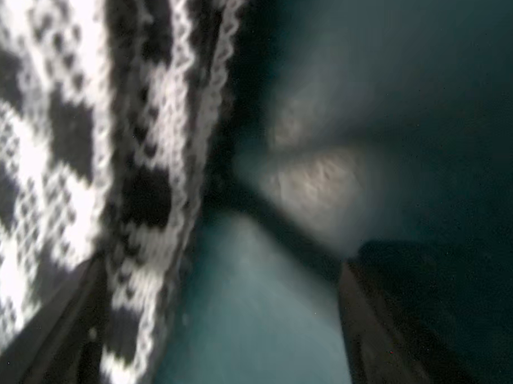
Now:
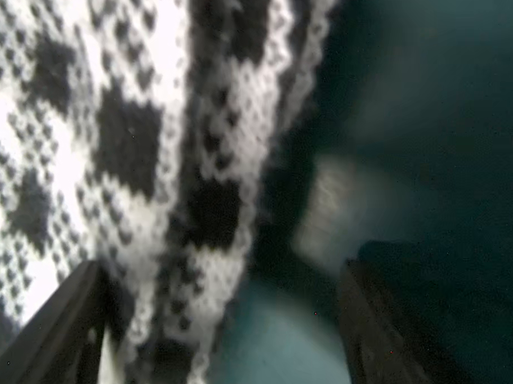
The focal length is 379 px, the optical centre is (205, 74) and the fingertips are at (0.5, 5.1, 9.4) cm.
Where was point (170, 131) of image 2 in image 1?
[101, 125]
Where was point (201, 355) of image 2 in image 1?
[147, 318]
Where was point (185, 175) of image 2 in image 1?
[117, 163]
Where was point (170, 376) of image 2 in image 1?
[122, 337]
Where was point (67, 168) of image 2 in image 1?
[31, 159]
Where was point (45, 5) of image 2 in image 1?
out of view
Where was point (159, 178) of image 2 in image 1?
[95, 166]
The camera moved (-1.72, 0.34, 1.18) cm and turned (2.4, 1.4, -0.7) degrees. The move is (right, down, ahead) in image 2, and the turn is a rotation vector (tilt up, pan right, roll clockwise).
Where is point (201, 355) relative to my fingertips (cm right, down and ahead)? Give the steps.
Same point in image 1: (147, 318)
Lens distortion: small
With the camera's turn undone = (147, 318) rotated by (-2.4, -1.4, 0.7) degrees = (132, 341)
Parallax in x = 132 - 201 = -69 px
Pixels from centre = 132 - 205 = -73 px
Depth = (focal length · move right - pixels from centre · move ahead) / parallax = (379 · (-1.72) - (-73) · 1.18) / (-69) = (-651.88 - (-86.14)) / (-69) = -565.74 / (-69) = 8.2 cm
Right of the camera ≈ -0.1 cm
Down from the camera ≈ 5.7 cm
Offset = (right, down, depth) - fingertips = (-0.1, 5.7, 8.2) - (0.5, 5.1, 9.4) = (-0.6, 0.6, -1.2) cm
Would closing now pinch that exact spot? yes
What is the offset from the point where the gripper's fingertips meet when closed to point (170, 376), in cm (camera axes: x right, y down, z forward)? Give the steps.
Same point in image 1: (122, 337)
Lens distortion: small
With the camera's turn undone = (122, 337) rotated by (-2.4, -1.4, 0.7) degrees = (106, 362)
Parallax in x = 106 - 170 = -64 px
Pixels from centre = 106 - 205 = -99 px
Depth = (focal length · move right - pixels from centre · move ahead) / parallax = (379 · (-1.72) - (-99) · 1.18) / (-64) = (-651.88 - (-116.82)) / (-64) = -535.06 / (-64) = 8.4 cm
Right of the camera ≈ -0.8 cm
Down from the camera ≈ 6.2 cm
Offset = (right, down, depth) - fingertips = (-0.8, 6.2, 8.4) - (0.5, 5.1, 9.4) = (-1.3, 1.1, -1.0) cm
Would closing now pinch that exact spot? yes
